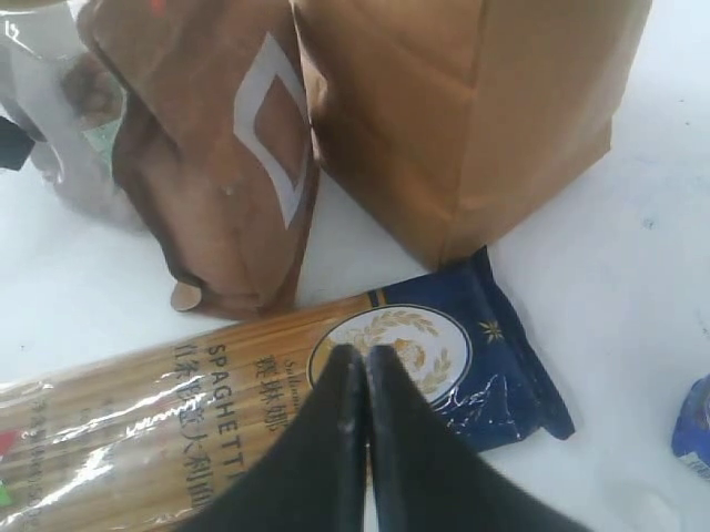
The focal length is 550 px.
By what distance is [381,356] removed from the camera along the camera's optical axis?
109 millimetres

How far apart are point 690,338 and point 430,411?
25.4cm

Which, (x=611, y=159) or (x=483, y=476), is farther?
(x=611, y=159)

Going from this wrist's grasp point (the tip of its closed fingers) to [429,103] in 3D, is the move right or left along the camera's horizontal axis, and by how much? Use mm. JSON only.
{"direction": "right", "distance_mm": 27}

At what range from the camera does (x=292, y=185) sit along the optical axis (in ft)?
0.92

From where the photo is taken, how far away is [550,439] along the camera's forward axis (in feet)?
0.83

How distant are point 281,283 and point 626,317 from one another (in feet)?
0.60

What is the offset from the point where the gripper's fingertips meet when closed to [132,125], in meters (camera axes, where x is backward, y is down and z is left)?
(-0.071, -0.073, 0.079)

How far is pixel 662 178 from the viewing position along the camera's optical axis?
0.35 meters

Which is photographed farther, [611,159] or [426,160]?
[611,159]

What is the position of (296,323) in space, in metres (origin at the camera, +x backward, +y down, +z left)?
(-0.264, 0.041, 0.028)

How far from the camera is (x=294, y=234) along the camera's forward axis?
0.955 feet

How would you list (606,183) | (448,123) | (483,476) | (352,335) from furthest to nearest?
(606,183) → (352,335) → (448,123) → (483,476)

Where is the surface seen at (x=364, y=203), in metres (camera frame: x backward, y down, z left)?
(-0.311, -0.020, -0.006)

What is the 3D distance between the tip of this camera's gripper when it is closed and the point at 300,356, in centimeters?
13.5

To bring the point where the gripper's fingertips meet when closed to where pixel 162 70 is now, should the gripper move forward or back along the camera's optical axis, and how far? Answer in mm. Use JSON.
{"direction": "forward", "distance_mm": 65}

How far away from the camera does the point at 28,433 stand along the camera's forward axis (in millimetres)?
234

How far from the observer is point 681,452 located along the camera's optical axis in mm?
244

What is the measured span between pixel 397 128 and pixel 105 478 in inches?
7.42

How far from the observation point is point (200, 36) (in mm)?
199

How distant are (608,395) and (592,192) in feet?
0.42

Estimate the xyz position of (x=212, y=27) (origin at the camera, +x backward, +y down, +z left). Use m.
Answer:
(-0.205, -0.078, 0.053)

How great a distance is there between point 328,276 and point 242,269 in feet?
0.19

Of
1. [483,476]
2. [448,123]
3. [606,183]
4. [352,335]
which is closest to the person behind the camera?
[483,476]

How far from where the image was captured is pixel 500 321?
264mm

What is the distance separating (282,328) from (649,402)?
0.18m
